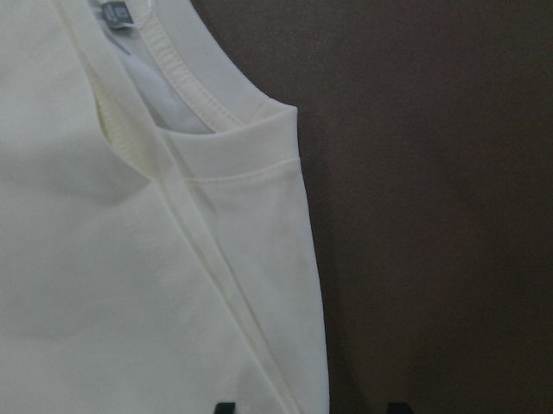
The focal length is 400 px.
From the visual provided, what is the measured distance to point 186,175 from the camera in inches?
6.95

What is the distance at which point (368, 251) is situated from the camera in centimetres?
16.8

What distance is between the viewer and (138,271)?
0.172 metres

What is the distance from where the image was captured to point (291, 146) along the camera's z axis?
0.575 ft

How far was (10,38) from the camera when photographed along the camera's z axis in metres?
0.191

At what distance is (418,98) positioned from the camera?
0.176 metres

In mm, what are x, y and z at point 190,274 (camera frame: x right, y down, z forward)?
(-37, 29, 170)

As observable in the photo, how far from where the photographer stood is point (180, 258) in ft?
0.562

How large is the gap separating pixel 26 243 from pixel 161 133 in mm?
77

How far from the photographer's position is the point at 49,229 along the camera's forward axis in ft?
0.581

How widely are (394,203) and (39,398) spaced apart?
171 mm

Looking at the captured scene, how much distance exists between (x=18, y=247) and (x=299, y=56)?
0.152 meters

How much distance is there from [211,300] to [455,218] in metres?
0.108

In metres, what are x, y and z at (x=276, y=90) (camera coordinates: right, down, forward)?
(-0.001, -0.053, 0.182)

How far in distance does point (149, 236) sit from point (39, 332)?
2.45 inches

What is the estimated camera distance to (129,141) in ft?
0.584

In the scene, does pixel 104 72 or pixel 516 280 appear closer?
pixel 516 280

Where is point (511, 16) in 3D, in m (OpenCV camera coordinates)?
(0.105, -0.085, 0.179)
